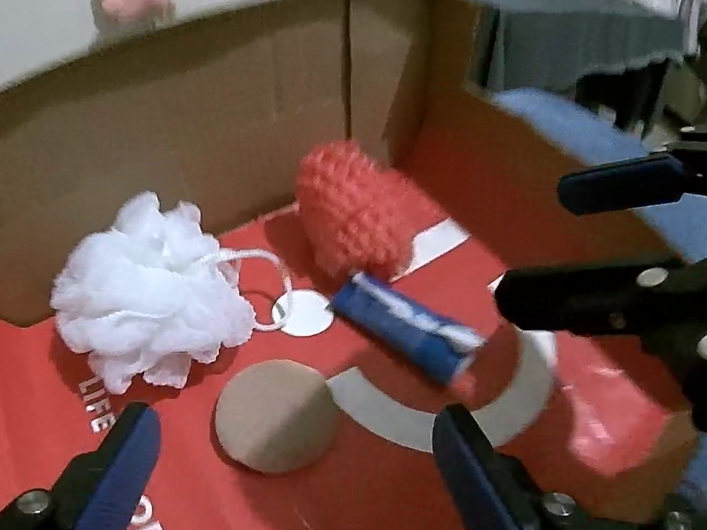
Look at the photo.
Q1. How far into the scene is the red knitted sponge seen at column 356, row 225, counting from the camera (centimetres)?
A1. about 22.9 centimetres

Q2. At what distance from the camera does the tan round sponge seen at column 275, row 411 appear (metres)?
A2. about 0.194 metres

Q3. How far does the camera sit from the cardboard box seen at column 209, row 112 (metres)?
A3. about 0.218 metres

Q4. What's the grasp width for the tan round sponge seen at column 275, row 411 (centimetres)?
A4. about 5.3 centimetres

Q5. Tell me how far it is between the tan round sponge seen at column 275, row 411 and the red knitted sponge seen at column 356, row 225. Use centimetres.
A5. about 10.1 centimetres

